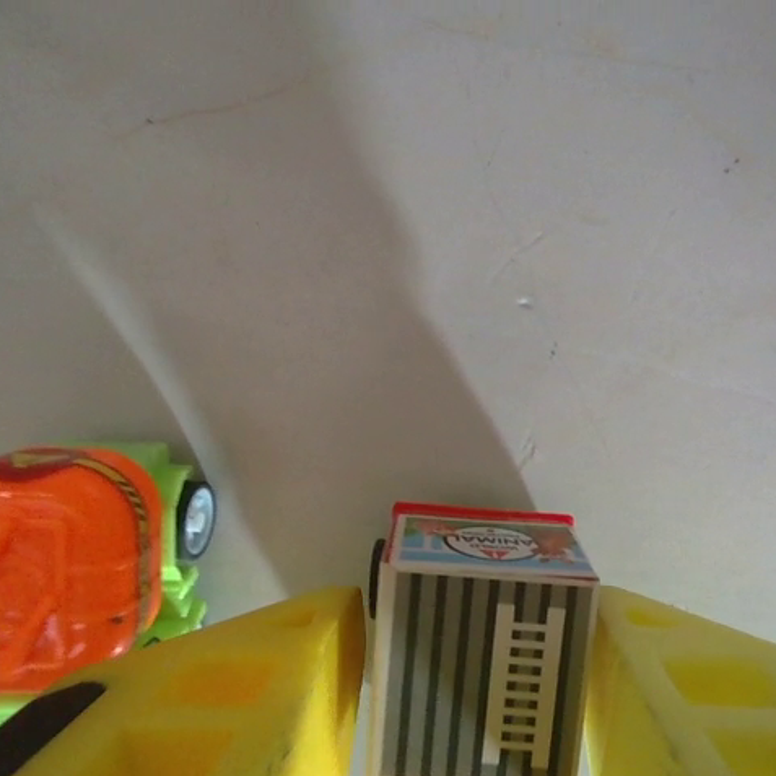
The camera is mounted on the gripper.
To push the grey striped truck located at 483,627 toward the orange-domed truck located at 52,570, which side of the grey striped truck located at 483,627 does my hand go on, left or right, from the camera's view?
right
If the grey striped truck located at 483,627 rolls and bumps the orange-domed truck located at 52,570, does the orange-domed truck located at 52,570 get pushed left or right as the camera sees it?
left
